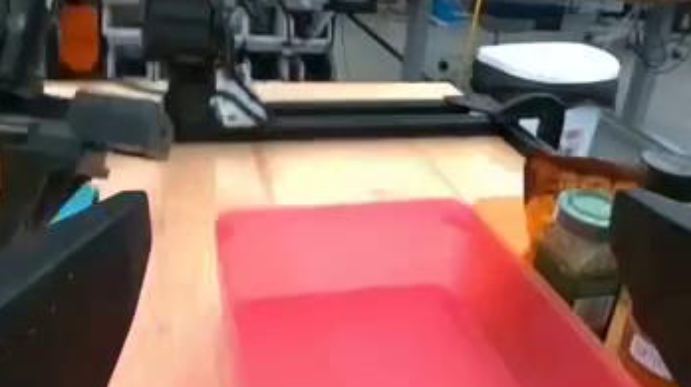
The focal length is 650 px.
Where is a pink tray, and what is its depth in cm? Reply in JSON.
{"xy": [417, 356], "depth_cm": 41.4}
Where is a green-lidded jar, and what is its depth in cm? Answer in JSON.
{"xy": [576, 266], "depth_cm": 38.5}
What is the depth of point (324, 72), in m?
2.51
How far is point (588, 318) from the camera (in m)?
0.39
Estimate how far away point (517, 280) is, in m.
0.40
